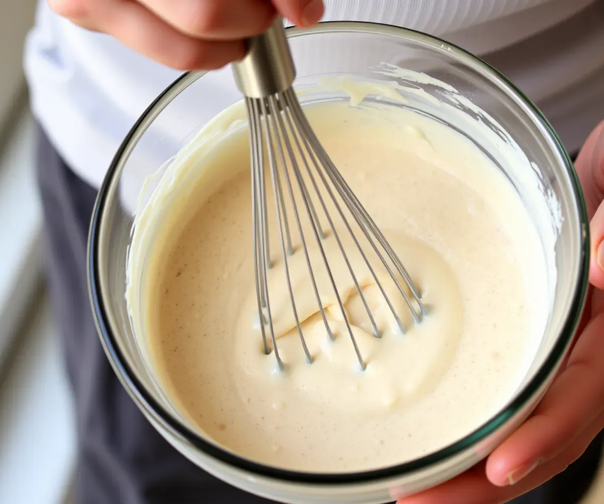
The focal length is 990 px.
Relative to the camera, the whisk handle sits at a depth of 37.8 centimeters.
The estimated width of the clear glass bowl rim is 20.5 centimeters.
Edge to edge, the whisk handle spans 2.1 centimeters.
The camera sees the clear glass bowl rim at a depth of 37.6 centimeters.
Between the clear glass bowl rim at pixel (x=362, y=475) and the whisk handle at pixel (x=266, y=63), the distance is 16.2 centimeters.
